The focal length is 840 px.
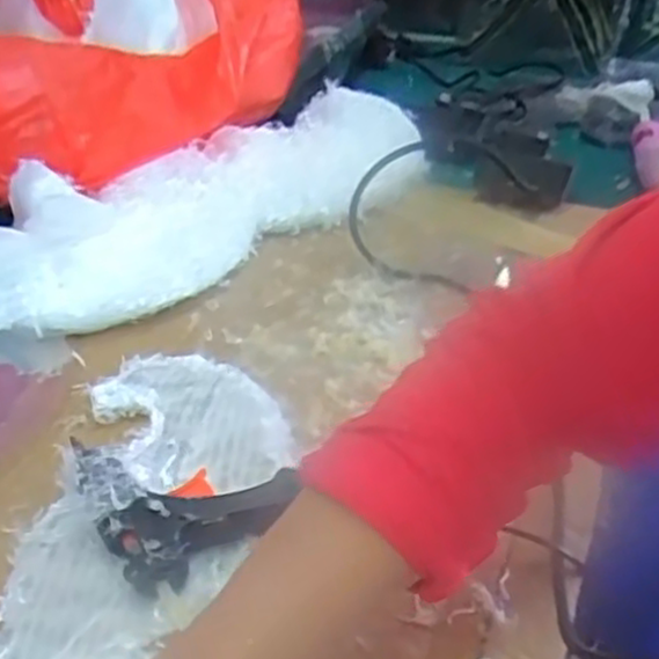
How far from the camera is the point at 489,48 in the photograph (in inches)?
46.11

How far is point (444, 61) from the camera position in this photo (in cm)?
114.9

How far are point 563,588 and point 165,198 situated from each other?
443mm

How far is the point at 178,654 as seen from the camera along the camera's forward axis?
29.6 cm

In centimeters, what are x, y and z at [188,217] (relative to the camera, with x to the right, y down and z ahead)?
(-11.8, -8.8, 69.6)

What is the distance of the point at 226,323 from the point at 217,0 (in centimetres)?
29.6

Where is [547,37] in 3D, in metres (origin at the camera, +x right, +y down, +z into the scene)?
(0.258, -0.351, 1.186)

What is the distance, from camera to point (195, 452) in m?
0.501

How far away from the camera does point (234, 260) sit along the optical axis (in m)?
0.672

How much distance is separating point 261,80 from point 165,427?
0.409 m

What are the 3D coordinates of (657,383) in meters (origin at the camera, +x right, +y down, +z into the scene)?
(0.110, 0.022, 0.314)

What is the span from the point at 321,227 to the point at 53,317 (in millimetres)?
243

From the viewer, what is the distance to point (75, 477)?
446 mm

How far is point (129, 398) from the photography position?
1.721 ft

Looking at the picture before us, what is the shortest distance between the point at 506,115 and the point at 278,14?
0.943 ft

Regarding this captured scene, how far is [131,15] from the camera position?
2.444 feet

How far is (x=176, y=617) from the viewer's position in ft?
1.294

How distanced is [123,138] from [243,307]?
0.170 metres
